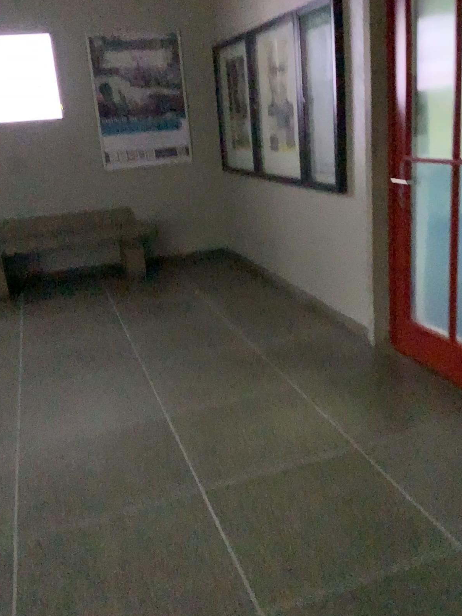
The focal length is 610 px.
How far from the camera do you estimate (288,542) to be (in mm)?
2113

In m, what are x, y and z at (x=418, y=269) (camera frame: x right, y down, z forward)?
(1.01, -0.20, 3.26)

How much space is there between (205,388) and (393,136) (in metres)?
1.68

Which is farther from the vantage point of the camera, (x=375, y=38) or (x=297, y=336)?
(x=297, y=336)

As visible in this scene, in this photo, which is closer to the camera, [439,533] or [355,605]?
[355,605]

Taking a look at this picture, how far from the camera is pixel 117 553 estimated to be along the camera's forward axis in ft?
7.04

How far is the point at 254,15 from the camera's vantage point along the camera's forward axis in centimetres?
467

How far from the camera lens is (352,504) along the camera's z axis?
2274mm

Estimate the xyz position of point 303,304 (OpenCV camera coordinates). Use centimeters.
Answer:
(54, -2, 461)

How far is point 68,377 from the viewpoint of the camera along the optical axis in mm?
3690

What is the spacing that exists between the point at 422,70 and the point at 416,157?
1.38ft

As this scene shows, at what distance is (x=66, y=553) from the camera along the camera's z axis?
7.13 ft

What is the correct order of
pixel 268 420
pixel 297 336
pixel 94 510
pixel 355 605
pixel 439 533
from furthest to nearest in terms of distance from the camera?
1. pixel 297 336
2. pixel 268 420
3. pixel 94 510
4. pixel 439 533
5. pixel 355 605

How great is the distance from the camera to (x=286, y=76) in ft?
13.8

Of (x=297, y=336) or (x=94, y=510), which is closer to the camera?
(x=94, y=510)

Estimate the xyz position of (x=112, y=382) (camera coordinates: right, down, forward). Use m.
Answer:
(-0.68, 0.43, 3.54)

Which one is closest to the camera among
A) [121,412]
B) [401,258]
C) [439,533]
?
[439,533]

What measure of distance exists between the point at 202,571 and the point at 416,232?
2.05 metres

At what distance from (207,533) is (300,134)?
2.83 meters

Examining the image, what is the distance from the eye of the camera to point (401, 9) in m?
2.92

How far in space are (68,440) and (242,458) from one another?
0.86 meters

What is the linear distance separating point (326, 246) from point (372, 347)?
82cm

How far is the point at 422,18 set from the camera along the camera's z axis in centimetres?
285
